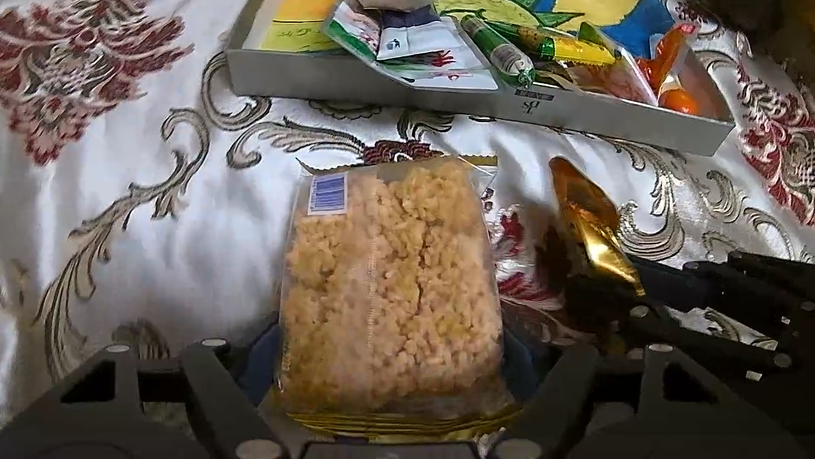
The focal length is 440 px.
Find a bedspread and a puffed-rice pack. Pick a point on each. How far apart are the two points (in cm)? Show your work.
Bedspread: pixel (105, 157), depth ≈ 20.3 cm
Puffed-rice pack: pixel (391, 277), depth ≈ 14.1 cm
Difference in the image plane ≈ 16.2 cm
Depth difference = 20.3 - 14.1 = 6.2 cm
Total distance = sqrt(difference in the image plane^2 + depth difference^2) = sqrt(16.2^2 + 6.2^2) = 17.3 cm
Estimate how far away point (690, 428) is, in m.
0.055
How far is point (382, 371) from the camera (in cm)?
12.3
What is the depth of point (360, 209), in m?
0.160
